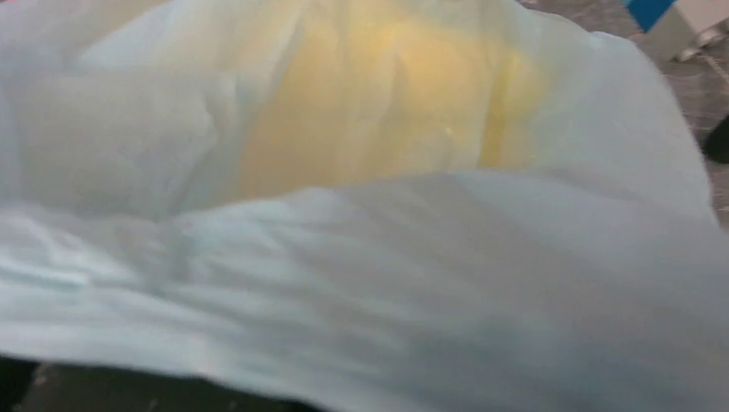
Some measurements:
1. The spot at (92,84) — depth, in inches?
8.0
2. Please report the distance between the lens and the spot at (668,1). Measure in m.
0.205
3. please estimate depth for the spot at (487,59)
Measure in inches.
8.0
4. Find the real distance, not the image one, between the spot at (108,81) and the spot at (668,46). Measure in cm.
27.8
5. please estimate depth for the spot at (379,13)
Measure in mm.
215
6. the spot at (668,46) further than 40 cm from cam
No
